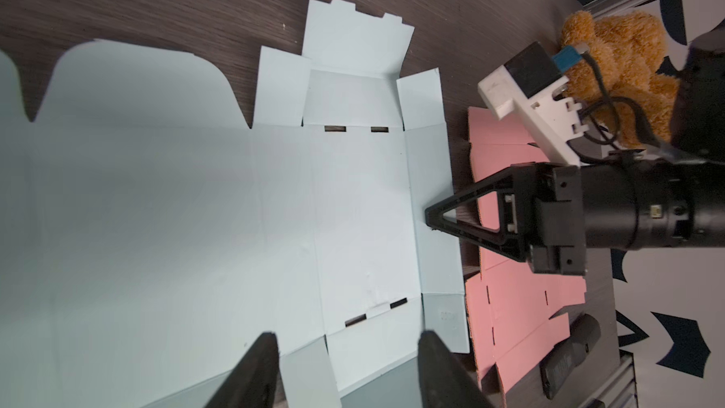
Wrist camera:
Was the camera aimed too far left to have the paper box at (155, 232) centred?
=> no
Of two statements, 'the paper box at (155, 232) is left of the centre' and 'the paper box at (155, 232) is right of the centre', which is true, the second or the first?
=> the first
